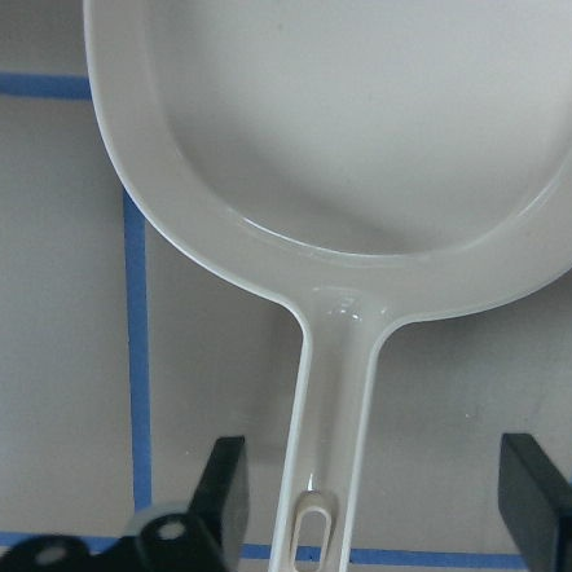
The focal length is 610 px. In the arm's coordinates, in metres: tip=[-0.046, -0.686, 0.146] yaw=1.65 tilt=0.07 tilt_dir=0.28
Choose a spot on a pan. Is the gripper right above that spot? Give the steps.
Pan: at (386, 117)
Where the gripper would land: (360, 339)
Error right in the image: about 0.013 m
Error up in the image: about 0.089 m
Image right, in the arm's axes = (cos(yaw), sin(yaw)) = (cos(1.65), sin(1.65)) = (-0.079, 0.997)
Image up, in the arm's axes = (-sin(yaw), cos(yaw)) = (-0.997, -0.079)
Move = error right * image right + error up * image up = 0.013 * (-0.079, 0.997) + 0.089 * (-0.997, -0.079) = (-0.090, 0.006) m
Goal = tip + move = (-0.046, -0.686) + (-0.090, 0.006) = (-0.136, -0.680) m
Distance to move = sqrt((-0.090)^2 + 0.006^2) = 0.090 m
Lined up (within 0.02 m)? 0.090 >= 0.02, so no
